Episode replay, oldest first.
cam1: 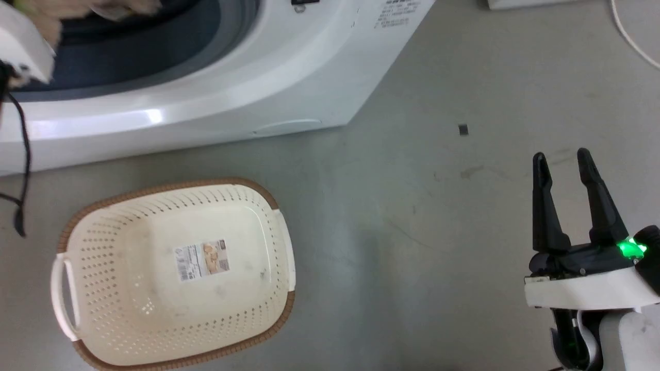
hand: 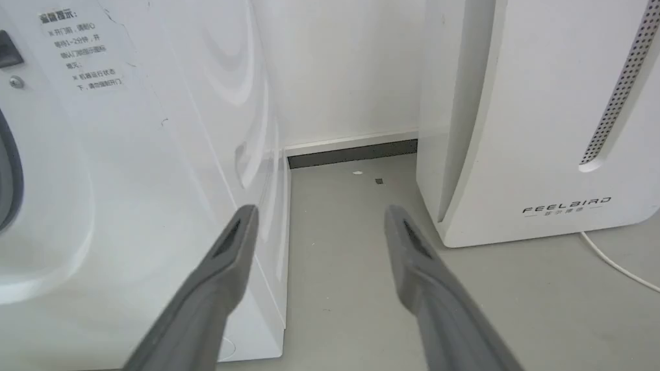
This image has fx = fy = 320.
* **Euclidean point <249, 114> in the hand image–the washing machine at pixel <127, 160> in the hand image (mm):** 257
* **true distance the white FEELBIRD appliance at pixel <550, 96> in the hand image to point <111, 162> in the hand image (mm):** 464
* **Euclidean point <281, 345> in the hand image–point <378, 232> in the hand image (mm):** 304
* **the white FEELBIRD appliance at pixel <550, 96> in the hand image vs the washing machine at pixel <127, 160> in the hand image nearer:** washing machine
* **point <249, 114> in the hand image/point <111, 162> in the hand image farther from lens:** point <249, 114> in the hand image
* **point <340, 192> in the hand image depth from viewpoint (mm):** 782
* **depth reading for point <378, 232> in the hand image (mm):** 668
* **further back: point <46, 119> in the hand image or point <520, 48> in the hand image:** point <520, 48> in the hand image
